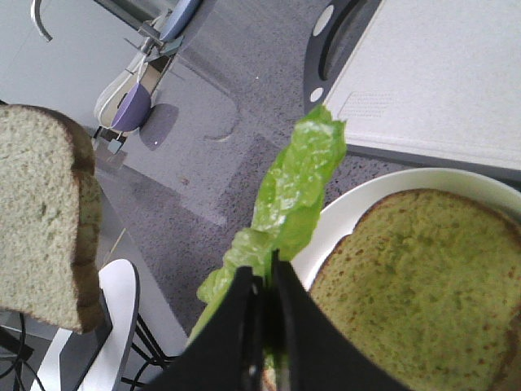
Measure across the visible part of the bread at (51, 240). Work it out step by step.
Real span ≈ 13.4 cm
Endpoints: (51, 111), (51, 323)
Apparent span = 323 − 111 = 212 px
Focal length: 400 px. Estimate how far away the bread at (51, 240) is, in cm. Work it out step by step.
Distance from the camera = focal length × real span ÷ apparent span = 400 × 13.4 ÷ 212 = 25.3 cm
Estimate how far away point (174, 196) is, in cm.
56.5
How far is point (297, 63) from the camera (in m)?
0.457
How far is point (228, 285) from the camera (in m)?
0.132
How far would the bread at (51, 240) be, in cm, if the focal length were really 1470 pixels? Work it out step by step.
Distance from the camera = focal length × real span ÷ apparent span = 1470 × 13.4 ÷ 212 = 92.9 cm
